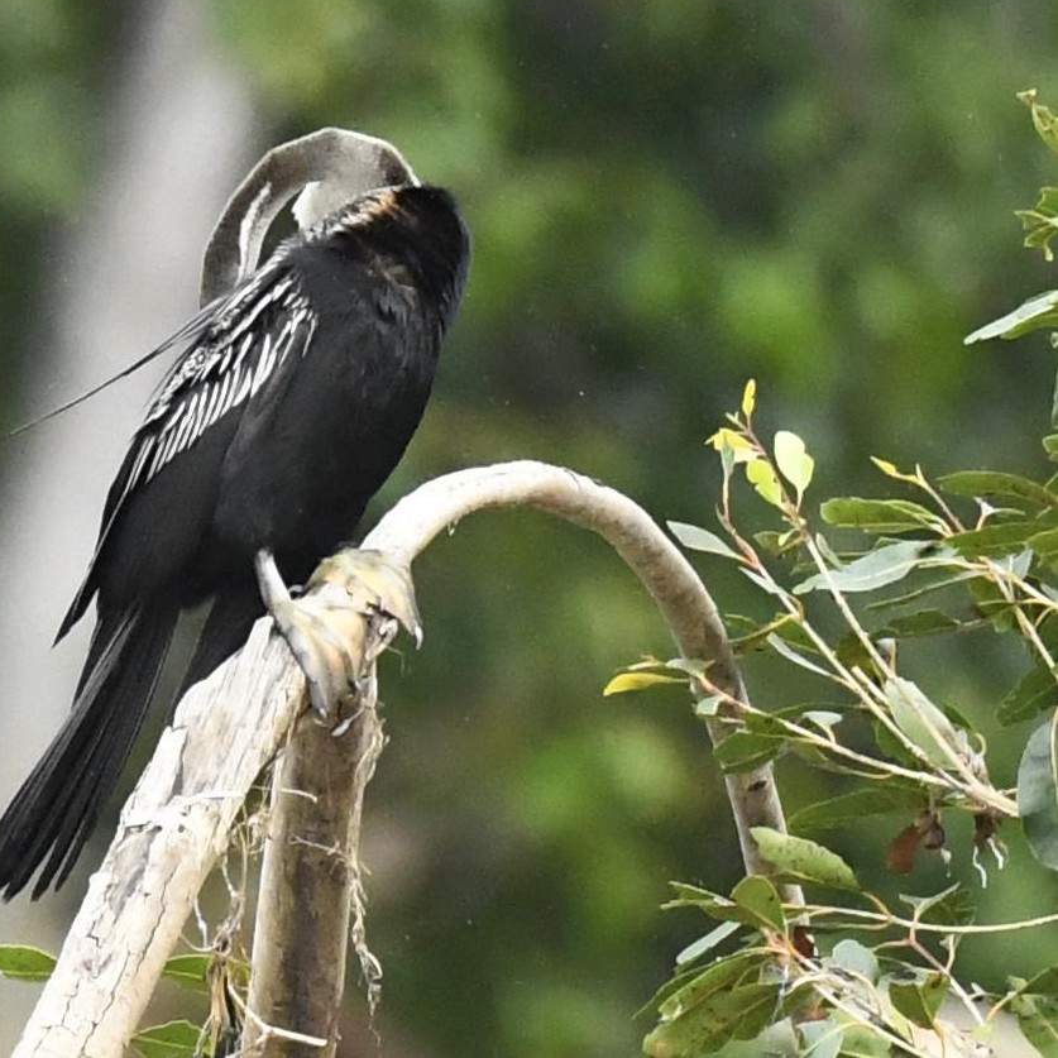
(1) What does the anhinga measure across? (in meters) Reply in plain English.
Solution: The anhinga is approximately 0.17 meters in width.
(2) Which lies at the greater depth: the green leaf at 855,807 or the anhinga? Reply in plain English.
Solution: From the camera's viewpoint, the farther of the green leaf at 855,807 and the anhinga is the anhinga.
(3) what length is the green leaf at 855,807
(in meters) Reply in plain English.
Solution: Based on the photo, the length of the green leaf at 855,807 is estimated at 0.08 meters.
